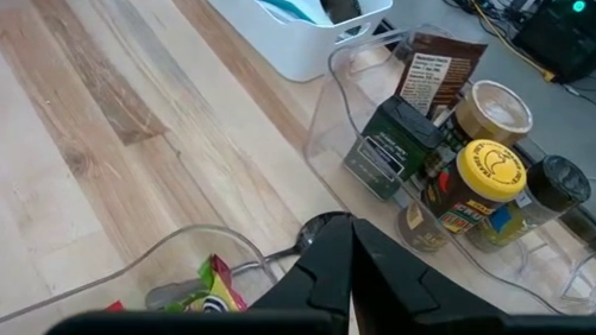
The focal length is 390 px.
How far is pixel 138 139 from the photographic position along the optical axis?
336 mm

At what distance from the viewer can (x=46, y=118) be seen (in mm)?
324

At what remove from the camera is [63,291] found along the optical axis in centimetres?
25.6

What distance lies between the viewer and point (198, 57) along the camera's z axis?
0.413 meters

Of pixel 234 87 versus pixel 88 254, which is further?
pixel 234 87

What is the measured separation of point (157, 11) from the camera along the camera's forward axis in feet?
1.430

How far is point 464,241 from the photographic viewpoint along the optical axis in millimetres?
366

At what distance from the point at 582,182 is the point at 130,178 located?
361mm

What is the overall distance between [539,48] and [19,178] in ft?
9.259

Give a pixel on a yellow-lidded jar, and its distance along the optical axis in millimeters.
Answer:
(491, 169), 267 millimeters

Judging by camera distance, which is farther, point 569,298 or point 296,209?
point 569,298

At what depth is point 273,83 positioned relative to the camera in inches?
16.59

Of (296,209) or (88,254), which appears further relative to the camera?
(296,209)

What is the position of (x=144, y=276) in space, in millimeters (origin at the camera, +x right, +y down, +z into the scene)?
(-107, 76, 275)

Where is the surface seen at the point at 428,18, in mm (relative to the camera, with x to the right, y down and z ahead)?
(810, -921, 2349)

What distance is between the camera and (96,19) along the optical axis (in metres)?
0.404

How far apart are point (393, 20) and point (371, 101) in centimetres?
199.1

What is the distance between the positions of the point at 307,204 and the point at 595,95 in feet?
9.403
